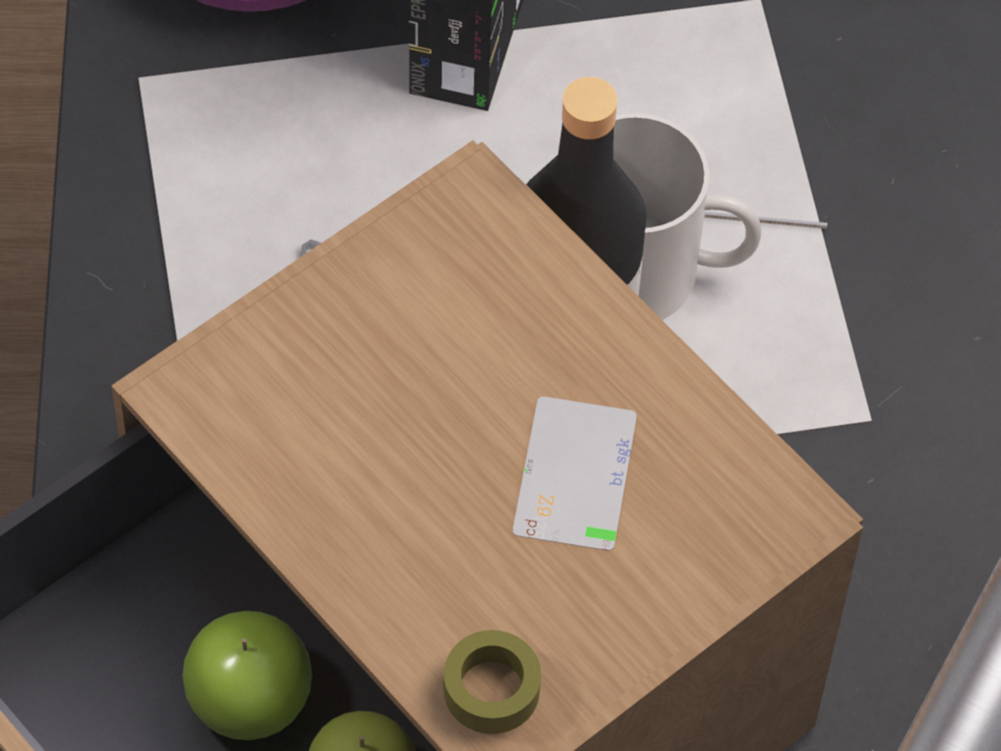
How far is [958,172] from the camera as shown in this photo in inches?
87.90

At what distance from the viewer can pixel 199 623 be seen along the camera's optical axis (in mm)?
1904

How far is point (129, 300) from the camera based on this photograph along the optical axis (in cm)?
216.7

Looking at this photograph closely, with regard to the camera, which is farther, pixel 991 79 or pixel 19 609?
pixel 991 79

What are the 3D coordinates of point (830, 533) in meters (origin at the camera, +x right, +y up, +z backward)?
(0.174, -0.083, -1.810)

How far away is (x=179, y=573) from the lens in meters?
1.920

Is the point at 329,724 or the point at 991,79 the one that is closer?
the point at 329,724

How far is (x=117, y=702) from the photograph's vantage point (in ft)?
6.163

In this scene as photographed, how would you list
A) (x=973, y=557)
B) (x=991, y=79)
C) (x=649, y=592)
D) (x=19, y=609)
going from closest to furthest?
(x=649, y=592) → (x=19, y=609) → (x=973, y=557) → (x=991, y=79)

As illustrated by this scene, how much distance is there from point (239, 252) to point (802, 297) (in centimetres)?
35.9

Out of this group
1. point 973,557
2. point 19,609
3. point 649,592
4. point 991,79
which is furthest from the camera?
point 991,79

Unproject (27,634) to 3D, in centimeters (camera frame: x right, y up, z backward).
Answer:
(-26.1, -14.3, -189.8)

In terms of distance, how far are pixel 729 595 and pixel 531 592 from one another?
103mm

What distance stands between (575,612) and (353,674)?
0.166 meters

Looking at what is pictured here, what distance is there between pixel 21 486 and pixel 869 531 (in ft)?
3.034

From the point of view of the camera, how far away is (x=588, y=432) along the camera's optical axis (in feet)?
6.028

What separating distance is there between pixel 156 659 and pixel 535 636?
239 mm

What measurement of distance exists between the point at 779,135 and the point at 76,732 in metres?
0.657

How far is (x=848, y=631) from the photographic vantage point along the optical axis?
6.758 ft

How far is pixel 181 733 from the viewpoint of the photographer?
1.870m

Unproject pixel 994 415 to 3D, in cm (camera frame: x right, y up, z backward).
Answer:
(30.8, -2.5, -213.9)

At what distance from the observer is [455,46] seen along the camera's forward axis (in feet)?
7.191
